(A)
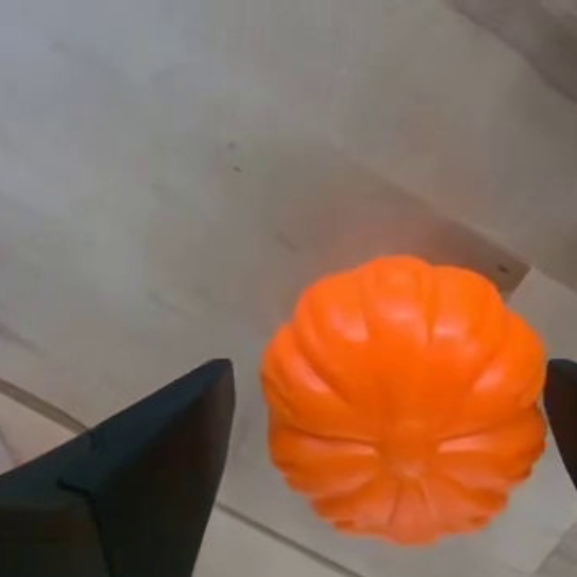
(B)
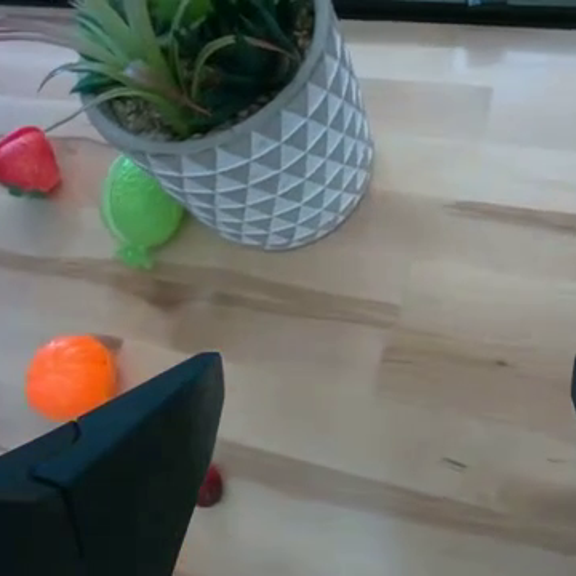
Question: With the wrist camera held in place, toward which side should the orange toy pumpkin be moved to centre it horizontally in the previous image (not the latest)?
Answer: left

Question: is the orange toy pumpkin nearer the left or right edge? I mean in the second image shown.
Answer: left

